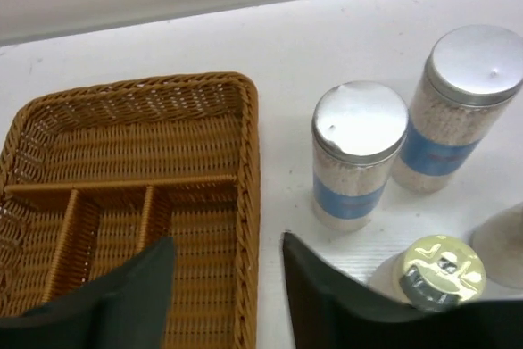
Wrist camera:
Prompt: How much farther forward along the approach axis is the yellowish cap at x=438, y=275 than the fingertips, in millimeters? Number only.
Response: 18

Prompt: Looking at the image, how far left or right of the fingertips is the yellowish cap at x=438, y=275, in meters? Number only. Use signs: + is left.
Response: -0.127

